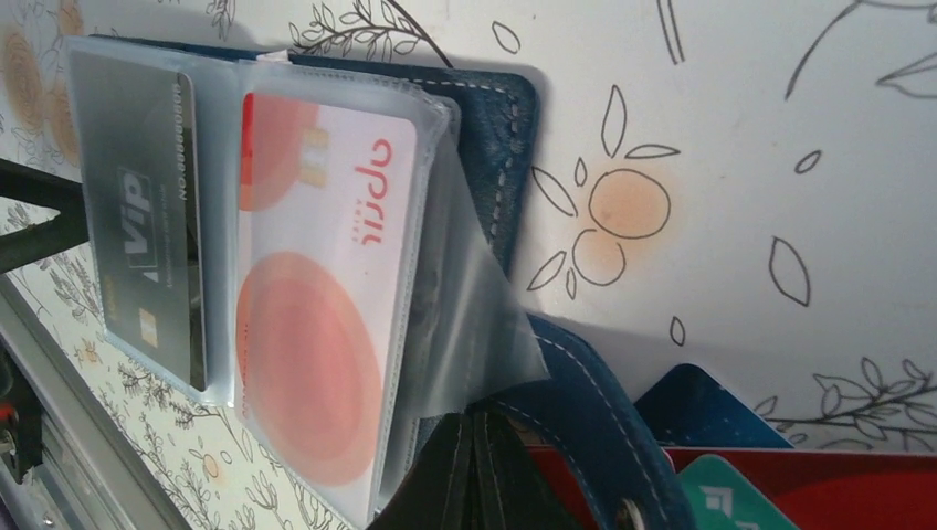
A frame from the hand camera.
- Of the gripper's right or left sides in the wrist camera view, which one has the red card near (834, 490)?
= right
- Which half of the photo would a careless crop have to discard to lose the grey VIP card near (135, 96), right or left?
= left
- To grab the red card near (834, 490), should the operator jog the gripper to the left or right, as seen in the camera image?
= right
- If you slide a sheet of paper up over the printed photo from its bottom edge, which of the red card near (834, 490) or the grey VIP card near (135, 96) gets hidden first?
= the red card
